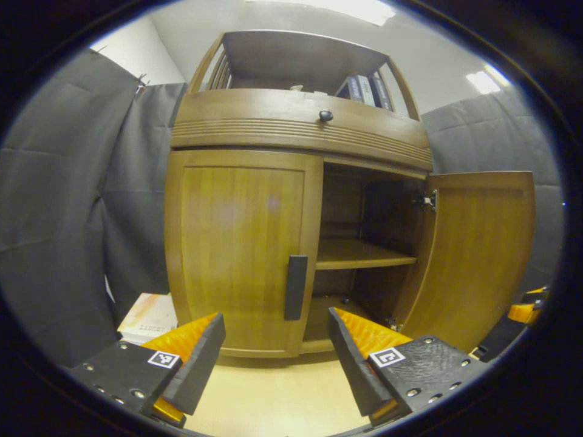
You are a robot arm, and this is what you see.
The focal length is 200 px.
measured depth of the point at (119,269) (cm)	73.4
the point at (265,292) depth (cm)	35.6
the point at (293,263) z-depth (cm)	33.1
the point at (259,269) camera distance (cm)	34.7
